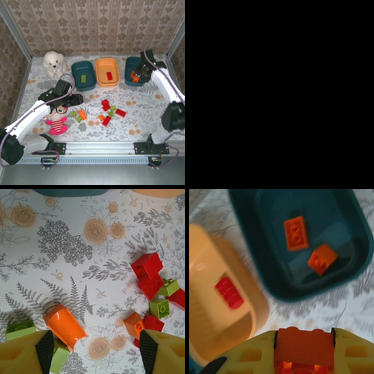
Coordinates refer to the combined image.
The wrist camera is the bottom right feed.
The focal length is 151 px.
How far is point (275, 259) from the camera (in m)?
0.277
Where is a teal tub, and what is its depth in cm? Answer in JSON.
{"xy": [361, 231], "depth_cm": 19.7}
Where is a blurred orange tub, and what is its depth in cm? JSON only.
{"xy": [199, 266], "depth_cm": 34.3}
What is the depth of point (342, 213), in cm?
24.2
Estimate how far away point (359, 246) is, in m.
0.233
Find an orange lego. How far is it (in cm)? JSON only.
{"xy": [303, 349], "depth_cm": 6.9}
